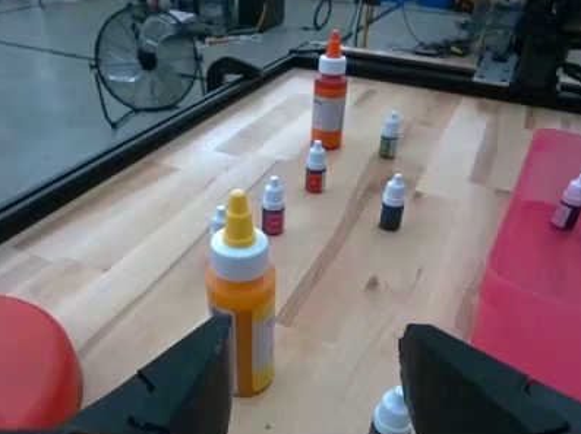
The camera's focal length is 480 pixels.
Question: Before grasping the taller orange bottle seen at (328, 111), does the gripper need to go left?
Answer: No.

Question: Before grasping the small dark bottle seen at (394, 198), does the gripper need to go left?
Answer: No.

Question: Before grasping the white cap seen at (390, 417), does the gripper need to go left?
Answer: No.

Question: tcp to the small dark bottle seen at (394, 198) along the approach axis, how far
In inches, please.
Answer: It's 11.4in.

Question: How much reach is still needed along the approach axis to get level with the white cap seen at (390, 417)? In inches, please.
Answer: 3.4in.

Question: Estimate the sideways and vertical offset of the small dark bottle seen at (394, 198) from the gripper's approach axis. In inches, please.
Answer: Move 3.3in right and 1.3in down.

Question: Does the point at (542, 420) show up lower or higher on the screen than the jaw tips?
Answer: The point at (542, 420) is lower in the image.

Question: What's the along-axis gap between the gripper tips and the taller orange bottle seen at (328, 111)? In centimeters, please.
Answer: About 43.4cm along the axis.

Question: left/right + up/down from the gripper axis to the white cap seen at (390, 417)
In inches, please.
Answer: It's 1.6in right and 3.6in down in the gripper's frame.

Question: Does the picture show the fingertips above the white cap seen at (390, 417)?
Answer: Yes.

